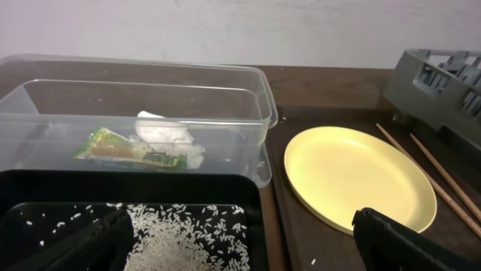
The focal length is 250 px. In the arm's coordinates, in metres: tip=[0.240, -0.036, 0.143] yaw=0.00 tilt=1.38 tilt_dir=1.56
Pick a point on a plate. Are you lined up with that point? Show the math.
Plate: pixel (351, 174)
Going straight down, the gripper lands: below the image
Offset right in the image ~ 0.162 m
Offset up in the image ~ 0.177 m
Image right, in the arm's axes = (cos(yaw), sin(yaw)) = (cos(0.00), sin(0.00)) = (1.000, 0.000)
Image up, in the arm's axes = (-sin(yaw), cos(yaw)) = (0.000, 1.000)
Move = offset right * image right + offset up * image up = 0.162 * (1.000, 0.000) + 0.177 * (0.000, 1.000) = (0.162, 0.177) m
New position = tip + move = (0.240, -0.036) + (0.162, 0.177) = (0.402, 0.141) m
Length of the move = sqrt(0.162**2 + 0.177**2) = 0.240 m
Lined up (within 0.02 m)? 0.240 >= 0.02, so no
